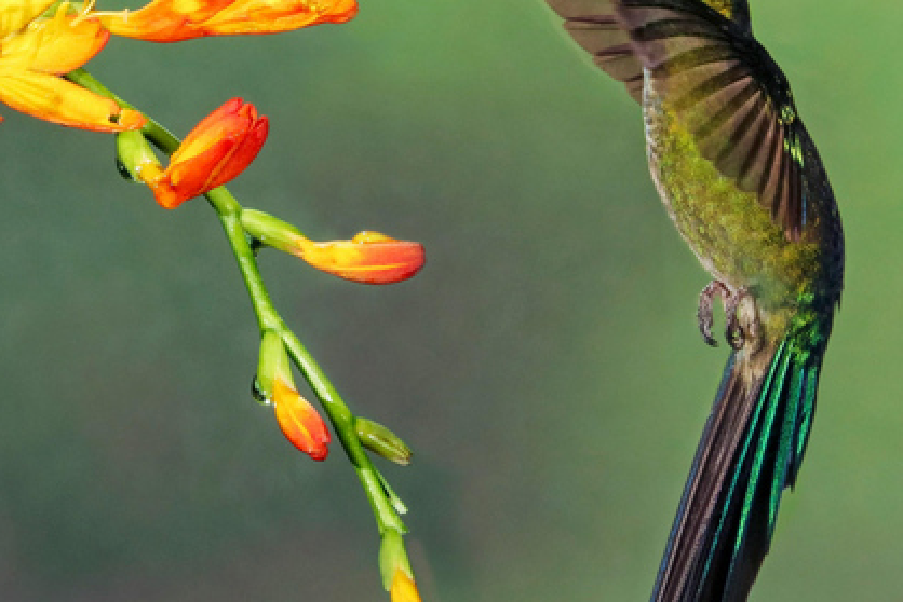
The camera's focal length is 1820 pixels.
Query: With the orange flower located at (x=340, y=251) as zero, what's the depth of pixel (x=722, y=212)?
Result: Approximately 7.2 cm.
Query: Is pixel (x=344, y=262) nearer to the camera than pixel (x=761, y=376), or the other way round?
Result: Pixel (x=344, y=262), it seems.
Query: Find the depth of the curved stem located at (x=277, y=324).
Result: The camera is 20.4 cm from the curved stem located at (x=277, y=324).
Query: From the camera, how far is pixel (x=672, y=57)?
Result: Roughly 23.6 cm from the viewpoint.
